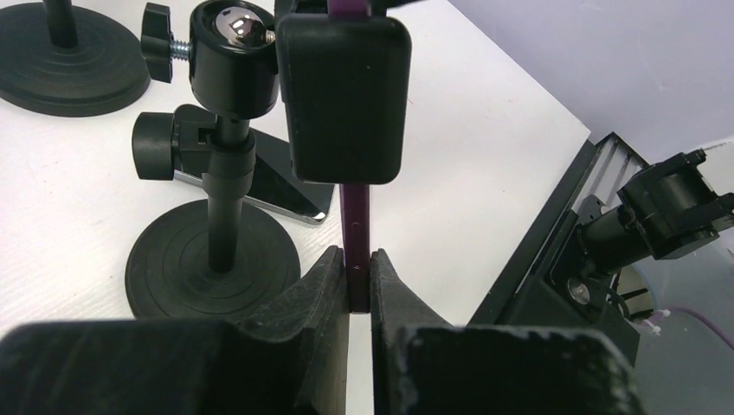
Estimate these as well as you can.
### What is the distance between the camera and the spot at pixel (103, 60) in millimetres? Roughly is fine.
298 mm

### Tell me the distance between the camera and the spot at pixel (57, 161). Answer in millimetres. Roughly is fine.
260 mm

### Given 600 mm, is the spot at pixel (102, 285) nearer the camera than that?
yep

